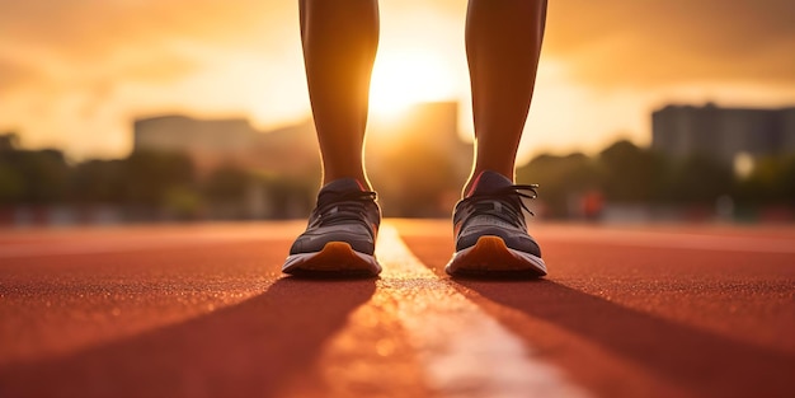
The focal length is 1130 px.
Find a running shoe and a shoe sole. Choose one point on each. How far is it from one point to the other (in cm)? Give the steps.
Running shoe: pixel (494, 230), depth ≈ 123.7 cm
Shoe sole: pixel (332, 262), depth ≈ 124.1 cm
Offset in the image plane ≈ 18.2 cm
Depth offset = 124.1 - 123.7 = 0.4 cm
Total distance = sqrt(offset in the image plane^2 + depth offset^2) = sqrt(18.2^2 + 0.4^2) = 18.2 cm
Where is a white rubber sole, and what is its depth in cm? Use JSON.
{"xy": [494, 261], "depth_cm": 123.6}
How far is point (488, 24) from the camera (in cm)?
134.7
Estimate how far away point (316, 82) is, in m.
1.352
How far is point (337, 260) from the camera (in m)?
1.238
